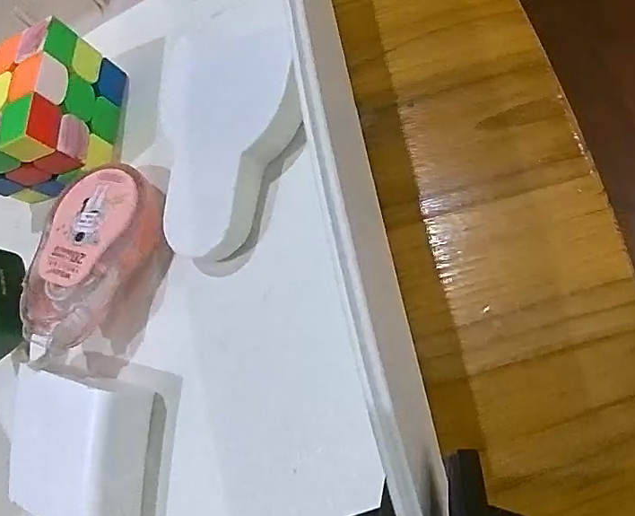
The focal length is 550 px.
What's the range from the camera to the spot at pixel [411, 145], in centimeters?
18.2 centimeters
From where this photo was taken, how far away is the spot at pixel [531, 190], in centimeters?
16.5 centimeters
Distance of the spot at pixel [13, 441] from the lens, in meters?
0.177 meters
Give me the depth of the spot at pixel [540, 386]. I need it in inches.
6.0 inches
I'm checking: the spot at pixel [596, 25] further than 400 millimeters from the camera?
yep
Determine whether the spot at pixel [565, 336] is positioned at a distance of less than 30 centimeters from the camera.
yep
